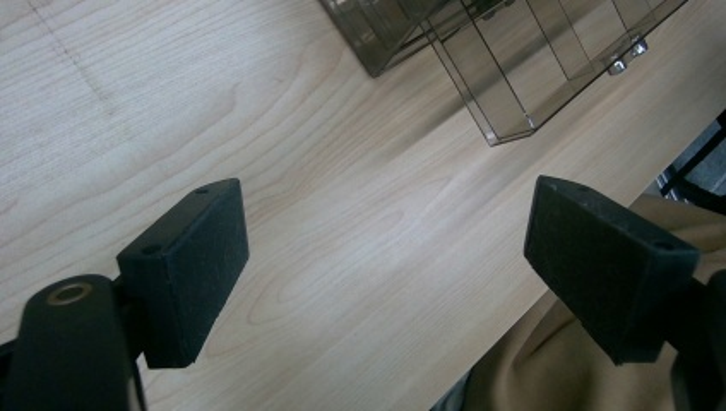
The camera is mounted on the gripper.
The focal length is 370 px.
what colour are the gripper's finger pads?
The gripper's finger pads are black.
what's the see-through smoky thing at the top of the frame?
A tinted clear plastic case or drawer
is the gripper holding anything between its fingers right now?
No, there's nothing between the fingers but the bare surface behind them.
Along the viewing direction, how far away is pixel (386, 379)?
25.5 cm.
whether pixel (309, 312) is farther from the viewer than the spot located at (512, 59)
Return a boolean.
False
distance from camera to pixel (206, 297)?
8.3 cm.
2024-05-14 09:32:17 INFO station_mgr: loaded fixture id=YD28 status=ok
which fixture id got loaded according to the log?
The log shows fixture id YD28 was loaded.
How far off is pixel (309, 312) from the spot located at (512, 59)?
26.3 cm.
